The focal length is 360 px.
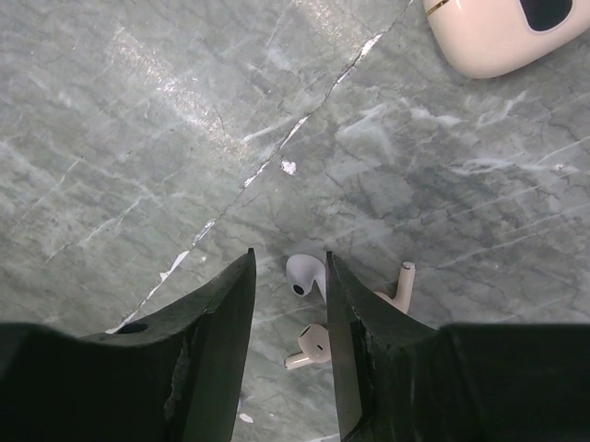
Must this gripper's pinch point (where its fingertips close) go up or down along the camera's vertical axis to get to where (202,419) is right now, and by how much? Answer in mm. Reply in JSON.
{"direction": "down", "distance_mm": 24}

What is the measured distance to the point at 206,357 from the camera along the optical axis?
0.077m

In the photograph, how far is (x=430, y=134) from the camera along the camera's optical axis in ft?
0.463

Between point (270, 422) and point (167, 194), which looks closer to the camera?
point (167, 194)

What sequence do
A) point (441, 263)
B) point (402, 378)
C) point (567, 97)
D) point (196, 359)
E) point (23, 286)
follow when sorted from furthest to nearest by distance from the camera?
point (23, 286) > point (441, 263) > point (567, 97) > point (196, 359) > point (402, 378)

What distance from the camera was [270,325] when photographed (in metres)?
0.179

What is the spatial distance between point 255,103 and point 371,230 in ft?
0.236

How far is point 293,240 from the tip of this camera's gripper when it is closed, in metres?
0.017

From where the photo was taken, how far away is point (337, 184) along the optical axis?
153mm

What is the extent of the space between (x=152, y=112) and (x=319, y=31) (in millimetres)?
78

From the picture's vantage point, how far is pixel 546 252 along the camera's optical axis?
148 mm

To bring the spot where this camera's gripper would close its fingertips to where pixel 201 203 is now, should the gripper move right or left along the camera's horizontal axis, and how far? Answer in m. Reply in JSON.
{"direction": "left", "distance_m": 0.040}

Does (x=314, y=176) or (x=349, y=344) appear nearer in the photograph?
(x=349, y=344)

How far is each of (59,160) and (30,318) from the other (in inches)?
3.85

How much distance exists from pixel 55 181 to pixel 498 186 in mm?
199

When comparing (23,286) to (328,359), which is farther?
(23,286)

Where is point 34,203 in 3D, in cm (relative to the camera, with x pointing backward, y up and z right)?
(-17.9, 0.8, -13.4)

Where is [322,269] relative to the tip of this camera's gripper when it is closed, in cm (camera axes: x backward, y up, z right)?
(-1.4, -0.4, 1.5)

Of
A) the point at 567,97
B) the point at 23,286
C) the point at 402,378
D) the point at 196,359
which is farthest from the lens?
the point at 23,286

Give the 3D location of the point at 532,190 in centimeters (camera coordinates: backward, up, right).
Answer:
(-14.1, 1.1, 9.1)

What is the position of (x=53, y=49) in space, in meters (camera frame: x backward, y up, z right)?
(-0.154, 0.073, -0.107)

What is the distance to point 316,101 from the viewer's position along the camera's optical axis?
0.473 feet

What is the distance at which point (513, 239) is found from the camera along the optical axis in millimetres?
148

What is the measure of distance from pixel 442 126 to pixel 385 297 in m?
0.075

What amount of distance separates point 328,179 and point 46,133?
13.3 centimetres

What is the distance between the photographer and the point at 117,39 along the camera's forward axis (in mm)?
149

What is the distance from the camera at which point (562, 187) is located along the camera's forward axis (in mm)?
139
